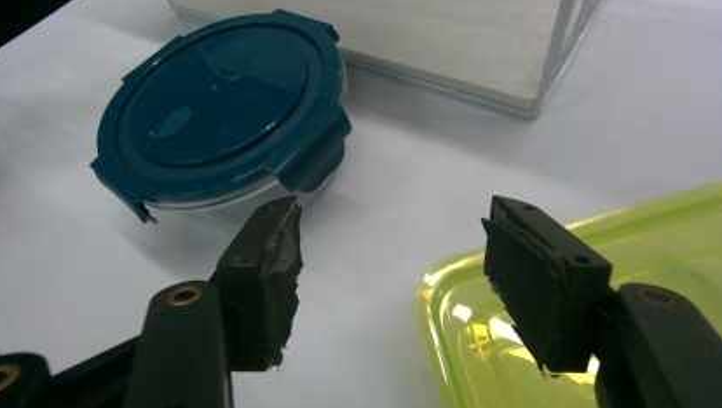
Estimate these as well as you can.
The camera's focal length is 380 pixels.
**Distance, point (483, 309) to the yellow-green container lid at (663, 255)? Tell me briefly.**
roughly 3.8 inches

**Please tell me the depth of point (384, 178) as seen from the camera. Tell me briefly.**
9.9 inches or so.

